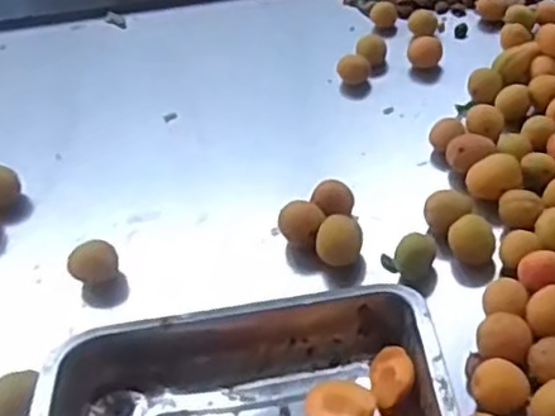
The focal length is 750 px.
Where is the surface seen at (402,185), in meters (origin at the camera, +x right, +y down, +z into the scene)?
(0.122, -0.021, 0.737)

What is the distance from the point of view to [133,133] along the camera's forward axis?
86.8 cm

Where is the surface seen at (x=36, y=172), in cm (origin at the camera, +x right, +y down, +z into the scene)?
(-23.0, -4.0, 83.8)

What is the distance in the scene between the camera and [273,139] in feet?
2.669

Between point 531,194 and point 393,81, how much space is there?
0.910ft

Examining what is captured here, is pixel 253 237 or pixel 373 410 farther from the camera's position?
pixel 253 237

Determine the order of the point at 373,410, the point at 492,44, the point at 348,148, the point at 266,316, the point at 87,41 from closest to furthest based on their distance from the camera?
1. the point at 373,410
2. the point at 266,316
3. the point at 348,148
4. the point at 492,44
5. the point at 87,41

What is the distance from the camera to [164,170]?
2.633 feet

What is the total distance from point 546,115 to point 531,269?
21.2 centimetres

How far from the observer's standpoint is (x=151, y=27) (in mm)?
1021

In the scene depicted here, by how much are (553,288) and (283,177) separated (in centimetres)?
30.6

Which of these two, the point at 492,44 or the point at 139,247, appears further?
the point at 492,44

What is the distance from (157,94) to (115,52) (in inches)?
4.63

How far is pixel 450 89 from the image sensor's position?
844 millimetres

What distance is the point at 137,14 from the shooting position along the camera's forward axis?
104.6 centimetres

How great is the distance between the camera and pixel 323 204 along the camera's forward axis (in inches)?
27.24

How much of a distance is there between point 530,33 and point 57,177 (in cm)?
53.1

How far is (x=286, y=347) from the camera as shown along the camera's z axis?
23.62 inches

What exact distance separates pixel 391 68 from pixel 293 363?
41.4cm

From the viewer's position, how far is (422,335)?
55.2cm

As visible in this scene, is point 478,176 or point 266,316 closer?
point 266,316

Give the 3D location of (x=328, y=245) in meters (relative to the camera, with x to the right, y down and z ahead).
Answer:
(0.045, 0.032, 0.658)

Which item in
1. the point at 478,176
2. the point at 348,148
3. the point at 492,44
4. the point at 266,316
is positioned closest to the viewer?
the point at 266,316
